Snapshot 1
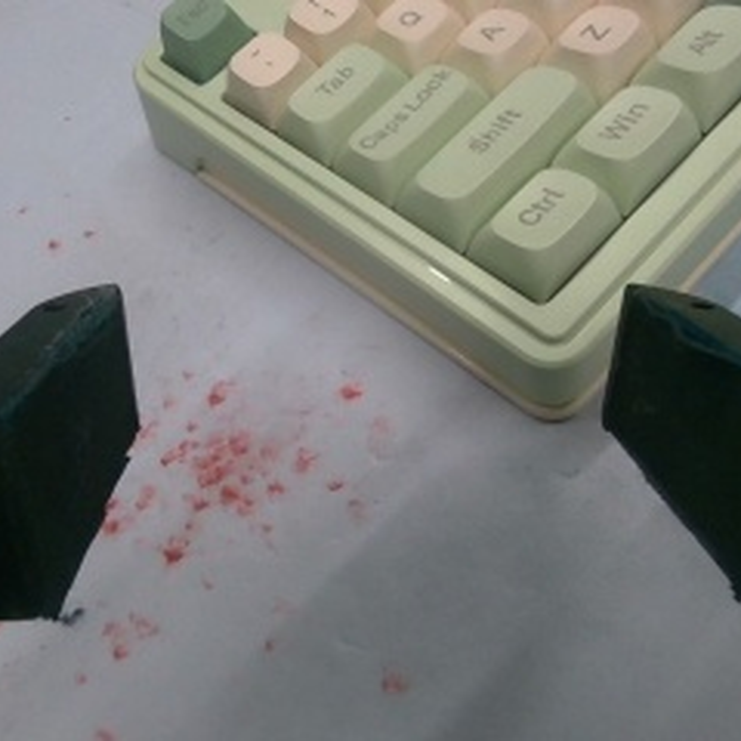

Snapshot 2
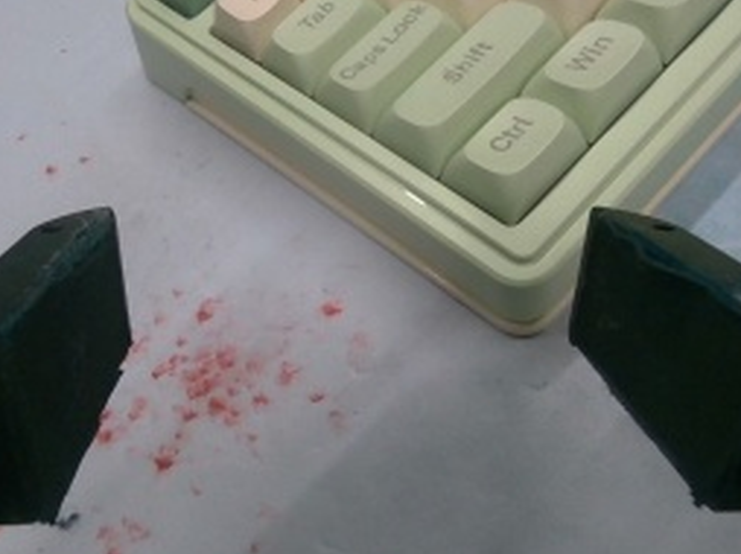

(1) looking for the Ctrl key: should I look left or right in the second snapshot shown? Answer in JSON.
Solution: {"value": "right"}
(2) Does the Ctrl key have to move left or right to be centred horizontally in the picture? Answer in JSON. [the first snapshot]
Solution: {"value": "left"}
